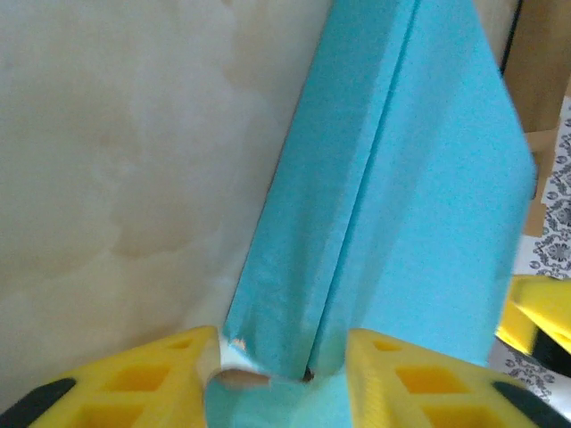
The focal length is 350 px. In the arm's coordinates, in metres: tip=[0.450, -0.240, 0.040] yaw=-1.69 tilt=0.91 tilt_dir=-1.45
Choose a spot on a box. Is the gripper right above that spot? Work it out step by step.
Box: pixel (375, 205)
Where the gripper would land: (282, 344)
Error right in the picture ≈ 0.026 m
Error up in the picture ≈ 0.035 m
Picture right, in the arm's axes = (cos(yaw), sin(yaw)) = (cos(-1.69), sin(-1.69)) = (-0.119, -0.993)
Picture up, in the arm's axes = (-sin(yaw), cos(yaw)) = (0.993, -0.119)
Move = error right × picture right + error up × picture up = 0.026 × (-0.119, -0.993) + 0.035 × (0.993, -0.119) = (0.032, -0.030) m
Goal = tip + move = (0.450, -0.240) + (0.032, -0.030) = (0.482, -0.270) m
Length of the move = √(0.032² + (-0.030)²) = 0.044 m
Lined up (within 0.02 m)? 0.044 ≥ 0.02, so no
